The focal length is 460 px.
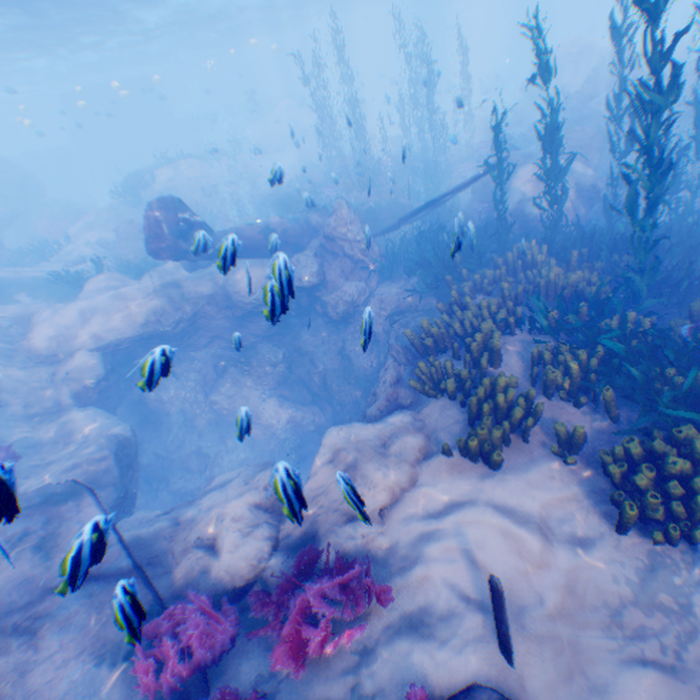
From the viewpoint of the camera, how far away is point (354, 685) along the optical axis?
4.66 m

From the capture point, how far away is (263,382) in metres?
15.6

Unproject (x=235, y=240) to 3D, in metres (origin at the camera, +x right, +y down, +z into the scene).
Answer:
(-1.42, -1.39, 5.82)

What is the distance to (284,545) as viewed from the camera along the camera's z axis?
644 centimetres

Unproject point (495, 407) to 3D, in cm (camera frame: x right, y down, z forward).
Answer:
(209, 81, 640)

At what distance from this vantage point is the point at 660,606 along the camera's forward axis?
15.2 feet

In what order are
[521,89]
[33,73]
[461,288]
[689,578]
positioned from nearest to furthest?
[689,578]
[461,288]
[521,89]
[33,73]

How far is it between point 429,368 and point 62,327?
1251 cm

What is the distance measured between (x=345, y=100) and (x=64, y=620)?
29.4 meters

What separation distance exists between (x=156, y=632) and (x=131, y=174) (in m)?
32.1

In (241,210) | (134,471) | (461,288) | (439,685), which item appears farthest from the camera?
(241,210)

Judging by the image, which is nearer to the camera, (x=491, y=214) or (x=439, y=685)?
(x=439, y=685)

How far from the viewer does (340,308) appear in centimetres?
1376

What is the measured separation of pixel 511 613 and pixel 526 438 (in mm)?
2415

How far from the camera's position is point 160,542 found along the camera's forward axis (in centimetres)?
704

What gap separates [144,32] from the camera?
38.6 metres

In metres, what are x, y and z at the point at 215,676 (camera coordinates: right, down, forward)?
(-1.45, 3.58, 5.18)

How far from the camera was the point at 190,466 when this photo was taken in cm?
1529

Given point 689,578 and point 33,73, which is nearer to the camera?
point 689,578

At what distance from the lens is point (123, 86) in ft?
161

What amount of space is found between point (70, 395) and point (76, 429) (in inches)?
66.6

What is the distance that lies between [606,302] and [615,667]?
5729mm

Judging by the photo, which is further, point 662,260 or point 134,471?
point 134,471
